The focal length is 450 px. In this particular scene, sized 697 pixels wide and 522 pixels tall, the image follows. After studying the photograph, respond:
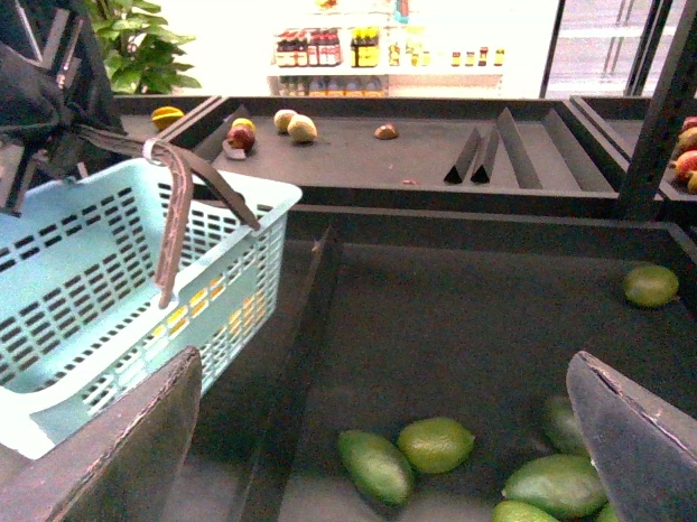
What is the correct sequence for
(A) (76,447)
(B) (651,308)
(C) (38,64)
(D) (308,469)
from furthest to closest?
1. (B) (651,308)
2. (D) (308,469)
3. (C) (38,64)
4. (A) (76,447)

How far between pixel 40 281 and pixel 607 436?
0.599 meters

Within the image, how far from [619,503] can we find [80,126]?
0.428 m

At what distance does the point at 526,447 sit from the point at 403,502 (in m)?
0.164

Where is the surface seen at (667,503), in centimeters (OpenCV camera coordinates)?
(5.3, 4.0, 7.3)

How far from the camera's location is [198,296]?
1.340 ft

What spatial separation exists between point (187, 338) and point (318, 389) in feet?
0.736

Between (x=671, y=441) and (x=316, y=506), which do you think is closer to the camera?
(x=671, y=441)

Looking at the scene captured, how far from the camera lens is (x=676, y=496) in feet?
0.232

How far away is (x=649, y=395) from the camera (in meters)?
0.082

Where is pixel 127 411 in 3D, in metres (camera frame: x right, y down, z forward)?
(-0.038, 0.026, 0.075)

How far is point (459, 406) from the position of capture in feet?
1.857

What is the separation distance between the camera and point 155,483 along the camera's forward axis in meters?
0.079

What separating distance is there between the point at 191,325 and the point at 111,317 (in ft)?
0.876

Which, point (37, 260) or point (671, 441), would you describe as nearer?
point (671, 441)

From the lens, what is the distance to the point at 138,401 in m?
0.078

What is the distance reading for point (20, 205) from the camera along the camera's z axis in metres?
0.370

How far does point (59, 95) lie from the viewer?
0.343 meters

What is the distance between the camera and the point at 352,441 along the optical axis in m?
0.477

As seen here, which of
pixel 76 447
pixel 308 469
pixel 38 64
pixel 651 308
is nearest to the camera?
pixel 76 447

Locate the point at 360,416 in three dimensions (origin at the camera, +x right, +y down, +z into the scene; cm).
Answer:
(1.5, 19.4, 55.6)

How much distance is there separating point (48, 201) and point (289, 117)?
0.872 meters

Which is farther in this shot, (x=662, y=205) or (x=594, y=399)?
(x=662, y=205)
